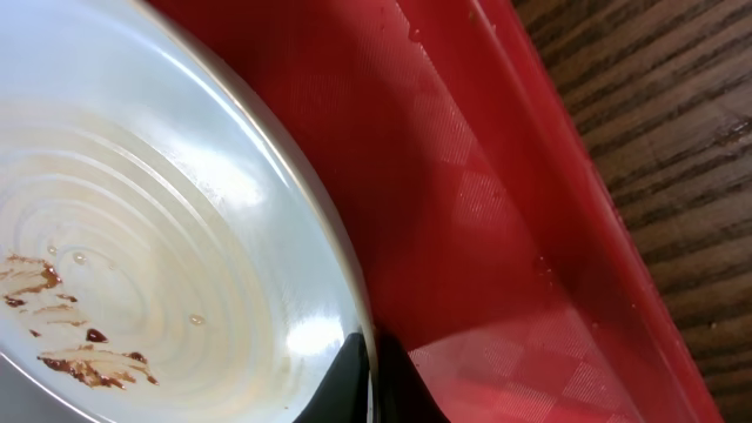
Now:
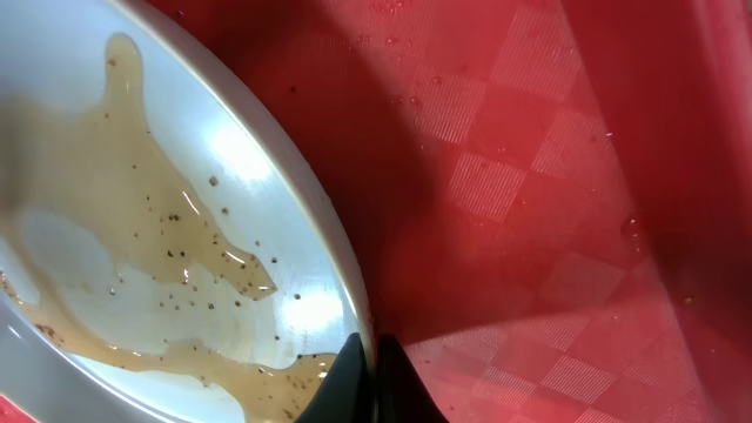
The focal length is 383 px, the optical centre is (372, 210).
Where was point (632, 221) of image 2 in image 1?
[541, 258]
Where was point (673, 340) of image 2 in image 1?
[596, 360]
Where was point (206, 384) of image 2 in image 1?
out of view
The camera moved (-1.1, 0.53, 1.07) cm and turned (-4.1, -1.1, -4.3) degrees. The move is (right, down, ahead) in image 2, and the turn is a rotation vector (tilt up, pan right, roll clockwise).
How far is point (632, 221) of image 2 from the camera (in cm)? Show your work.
In image 1: (541, 258)
Lens distortion: small
Without the rotation = (541, 258) rotated by (4.1, 1.1, 4.3) degrees = (545, 243)
Disparity in x = 545 - 632 = -87 px
Pixels from centre = 545 - 372 = 173 px
Depth = (focal length * move right - pixels from centre * move ahead) / disparity = (383 * (-1.1) - 173 * 1.07) / (-87) = (-421.3 - 185.11) / (-87) = -606.41 / (-87) = 7.0 cm
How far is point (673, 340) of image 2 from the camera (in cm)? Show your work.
In image 1: (596, 360)
Lens distortion: small
Without the rotation = (596, 360) rotated by (4.1, 1.1, 4.3) degrees = (589, 347)
Disparity in x = 589 - 673 = -84 px
Pixels from centre = 589 - 372 = 217 px
Depth = (focal length * move right - pixels from centre * move ahead) / disparity = (383 * (-1.1) - 217 * 1.07) / (-84) = (-421.3 - 232.19) / (-84) = -653.49 / (-84) = 7.8 cm
